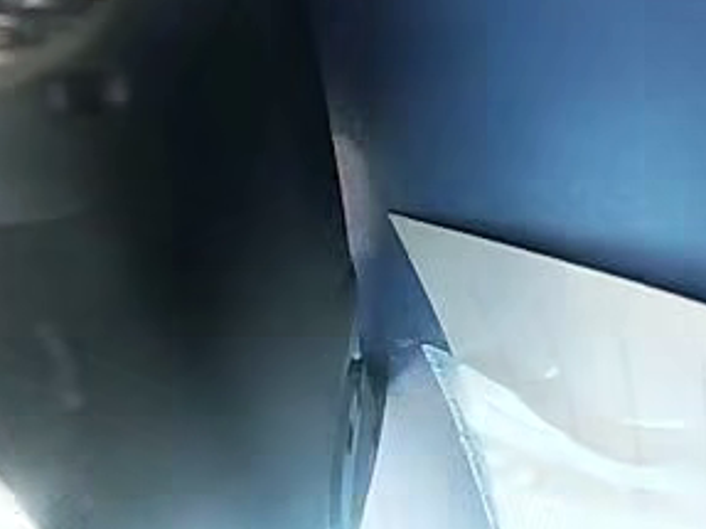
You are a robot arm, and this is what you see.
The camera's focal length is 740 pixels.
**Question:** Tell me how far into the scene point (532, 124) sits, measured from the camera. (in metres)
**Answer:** It's 0.069 metres away.

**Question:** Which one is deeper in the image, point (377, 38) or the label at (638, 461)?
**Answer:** I think the label at (638, 461).

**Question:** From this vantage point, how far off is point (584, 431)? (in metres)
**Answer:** Maybe 0.098 metres.

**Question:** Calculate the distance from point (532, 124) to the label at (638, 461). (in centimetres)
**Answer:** Around 5.5 centimetres.

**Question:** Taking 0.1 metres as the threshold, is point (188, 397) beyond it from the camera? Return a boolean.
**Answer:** False

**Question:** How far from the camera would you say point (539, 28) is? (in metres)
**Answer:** Approximately 0.064 metres.

